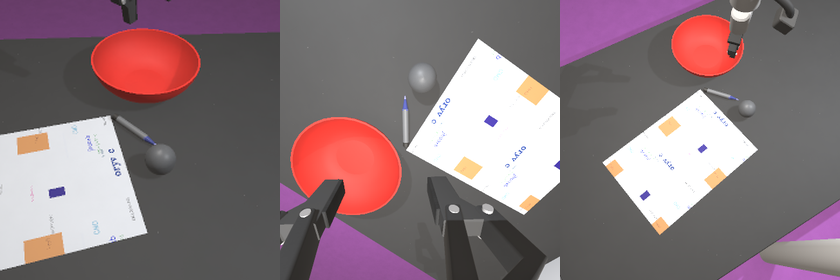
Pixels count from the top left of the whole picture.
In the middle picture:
What's the camera's distance to point (438, 3), in cm?
24.2cm
Using depth, how far is point (454, 161) from point (477, 24), in cm?
22.2cm
Give me the depth of point (508, 166). I need it in cm.
34.1cm
Distance of the bowl at (347, 162) from the lens, in cm?
30.4cm
Point (454, 161) — depth, in cm?
32.7cm
Point (390, 13) is it farther from camera than point (557, 119)? Answer yes or no.
no
Which sits further from the lens, point (538, 211) or the marker at (405, 123)?
point (538, 211)
